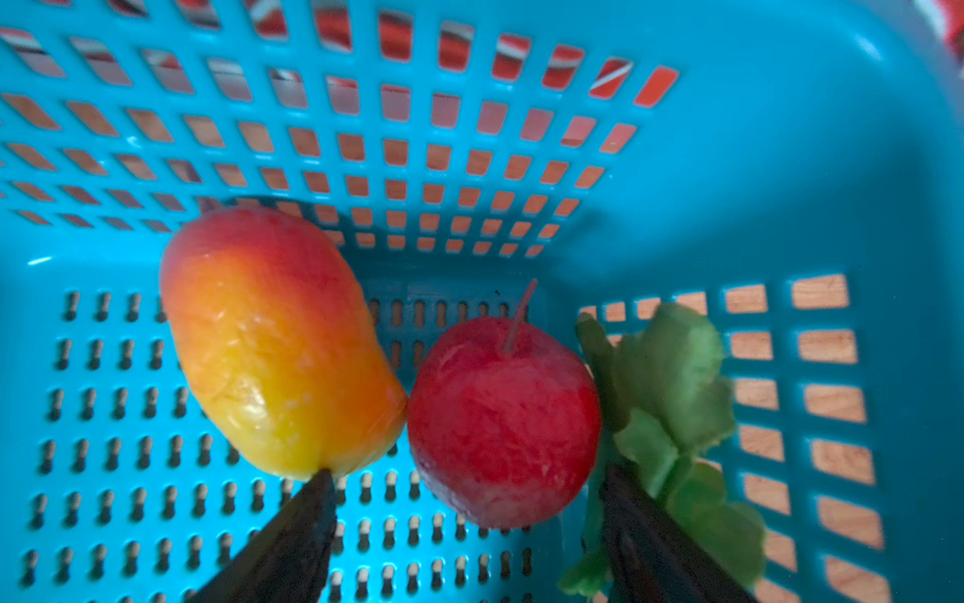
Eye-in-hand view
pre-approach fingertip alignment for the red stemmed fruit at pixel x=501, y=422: right: 1 cm; up: 2 cm
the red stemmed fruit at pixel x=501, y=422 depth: 8 cm
